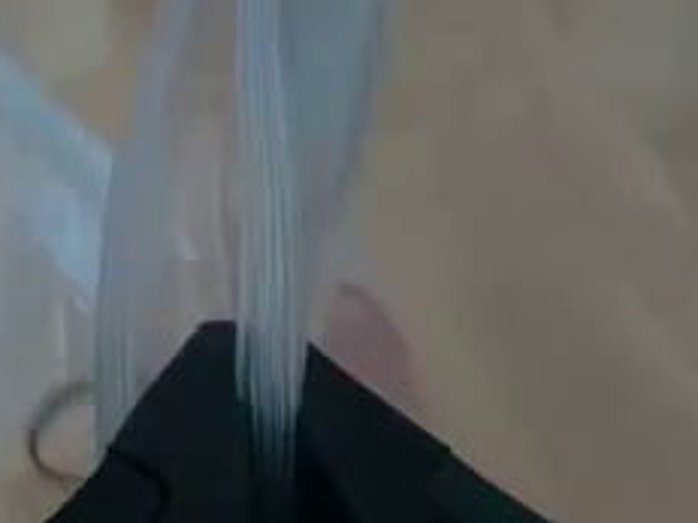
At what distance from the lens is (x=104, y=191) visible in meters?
0.400

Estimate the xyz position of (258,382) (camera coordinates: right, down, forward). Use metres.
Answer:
(-0.008, 0.011, 0.089)

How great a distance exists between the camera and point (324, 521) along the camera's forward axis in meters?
0.073

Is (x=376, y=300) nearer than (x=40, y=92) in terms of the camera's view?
Yes

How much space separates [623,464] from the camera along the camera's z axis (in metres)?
0.320

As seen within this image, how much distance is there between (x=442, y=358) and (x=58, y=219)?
16.5 centimetres

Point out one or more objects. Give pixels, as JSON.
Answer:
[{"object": "clear bag", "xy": [264, 328]}]

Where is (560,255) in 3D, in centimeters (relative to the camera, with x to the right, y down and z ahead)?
(7.0, -0.3, 35.8)

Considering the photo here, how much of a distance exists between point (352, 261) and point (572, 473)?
103 mm

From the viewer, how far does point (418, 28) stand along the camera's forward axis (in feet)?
1.379

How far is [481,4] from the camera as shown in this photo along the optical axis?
422 millimetres

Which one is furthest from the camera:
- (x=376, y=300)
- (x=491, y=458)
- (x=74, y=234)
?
(x=74, y=234)

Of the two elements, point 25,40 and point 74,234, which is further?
point 25,40

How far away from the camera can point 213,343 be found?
0.098 metres

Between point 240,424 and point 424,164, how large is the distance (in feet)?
1.023

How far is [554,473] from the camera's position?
1.052 feet

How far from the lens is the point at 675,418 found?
1.067ft

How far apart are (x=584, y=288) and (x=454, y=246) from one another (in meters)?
0.045
